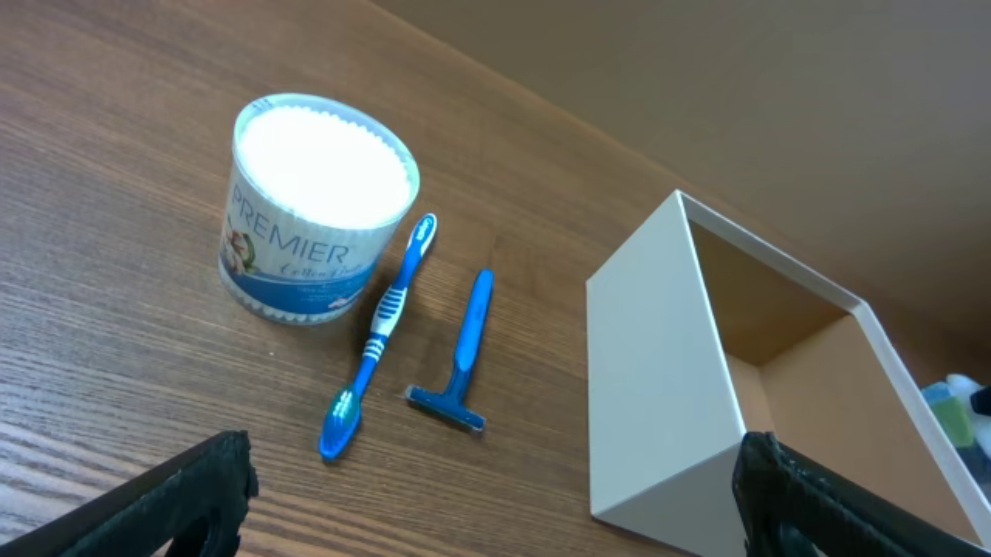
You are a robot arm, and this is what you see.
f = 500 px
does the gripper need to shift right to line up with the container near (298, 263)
no

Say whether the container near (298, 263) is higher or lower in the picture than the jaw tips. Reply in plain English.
The container near (298, 263) is higher in the picture.

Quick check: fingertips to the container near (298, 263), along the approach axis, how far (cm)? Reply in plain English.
The approach-axis offset between the TCP and the container near (298, 263) is 12.7 cm.

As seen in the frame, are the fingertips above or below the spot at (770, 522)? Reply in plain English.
In the frame, the fingertips are above the spot at (770, 522).

